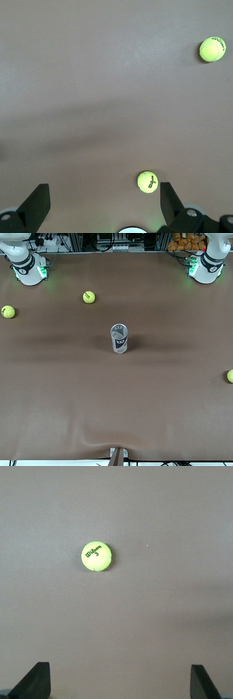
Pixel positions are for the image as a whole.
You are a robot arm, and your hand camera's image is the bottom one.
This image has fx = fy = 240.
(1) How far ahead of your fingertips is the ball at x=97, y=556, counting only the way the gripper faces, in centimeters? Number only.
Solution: 37.3
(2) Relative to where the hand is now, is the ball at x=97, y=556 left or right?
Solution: left
